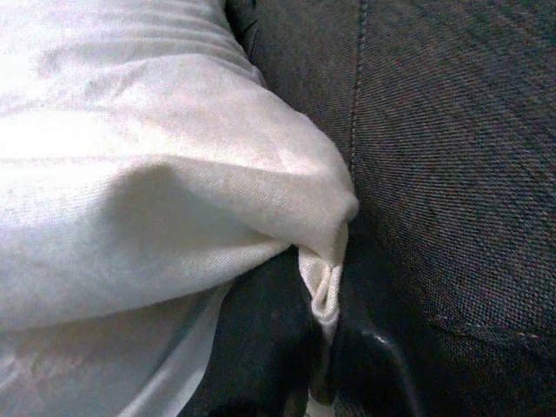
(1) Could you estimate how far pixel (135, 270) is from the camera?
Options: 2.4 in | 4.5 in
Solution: 2.4 in
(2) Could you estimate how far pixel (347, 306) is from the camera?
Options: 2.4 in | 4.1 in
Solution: 2.4 in
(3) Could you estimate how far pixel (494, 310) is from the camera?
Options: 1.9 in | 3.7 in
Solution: 3.7 in
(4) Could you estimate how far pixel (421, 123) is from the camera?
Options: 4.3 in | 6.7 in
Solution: 4.3 in
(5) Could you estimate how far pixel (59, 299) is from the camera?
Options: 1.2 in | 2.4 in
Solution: 2.4 in
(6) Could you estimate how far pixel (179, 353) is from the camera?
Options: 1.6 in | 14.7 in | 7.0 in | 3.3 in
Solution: 3.3 in
